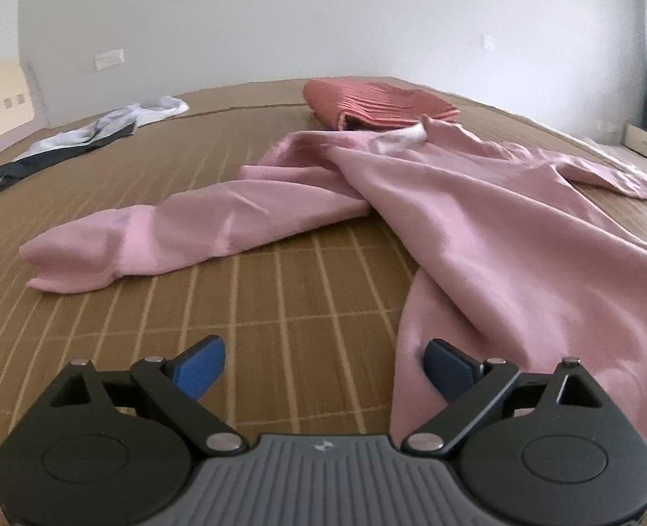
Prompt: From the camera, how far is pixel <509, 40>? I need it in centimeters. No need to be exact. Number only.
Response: 152

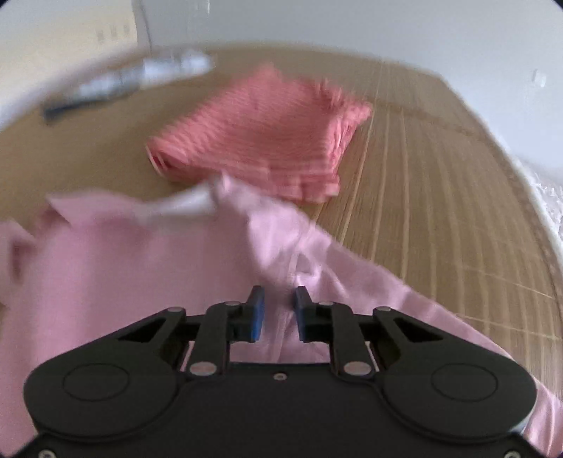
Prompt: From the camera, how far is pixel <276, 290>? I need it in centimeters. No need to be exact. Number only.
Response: 15

